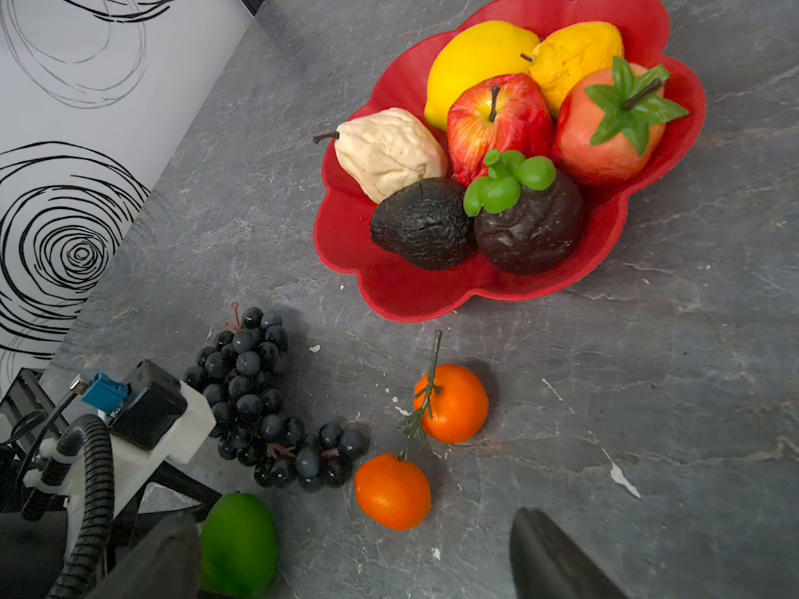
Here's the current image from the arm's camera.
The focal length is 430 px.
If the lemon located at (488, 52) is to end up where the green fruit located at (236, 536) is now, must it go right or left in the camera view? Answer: Left.
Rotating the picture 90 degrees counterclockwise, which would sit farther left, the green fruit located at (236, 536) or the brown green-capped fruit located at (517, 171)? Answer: The brown green-capped fruit.
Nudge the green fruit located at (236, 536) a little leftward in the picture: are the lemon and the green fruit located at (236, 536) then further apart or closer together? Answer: Further apart.
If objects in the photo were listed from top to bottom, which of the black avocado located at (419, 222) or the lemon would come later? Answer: The black avocado.
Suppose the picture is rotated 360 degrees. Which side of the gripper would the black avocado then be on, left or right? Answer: Right.
